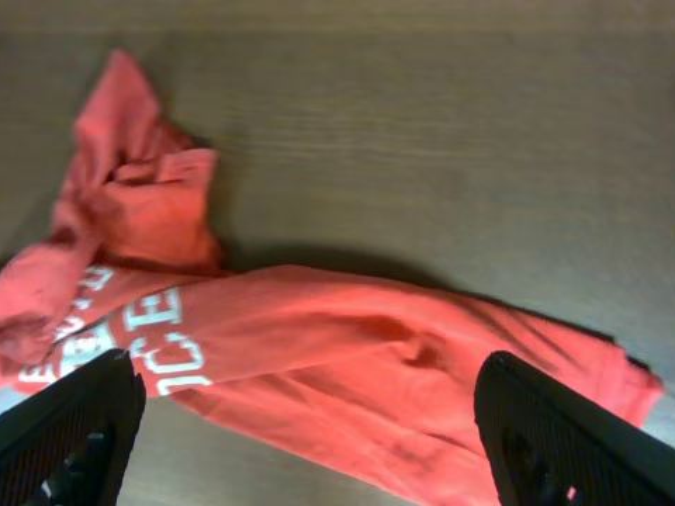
Roughly how far is pixel [380, 381] from pixel [563, 377] in the actual scene, in cm? Just the number.
Answer:
14.3
Checking: how far is pixel [100, 377] from my camera right now, in cm? Just the number.
Answer:
7.9
i need the depth for pixel [663, 380]
Report lengths in cm. Just the number.
Answer:
37.1
Checking: how far is pixel [290, 433] from my camera right now, in cm? Just the number.
Answer:
40.8
How much distance separates the camera from pixel [272, 211], in cm? Just the number.
Answer:
39.3
How far is pixel [563, 377] from me, looking through this camera, in cm? Just the number.
Answer:
37.0
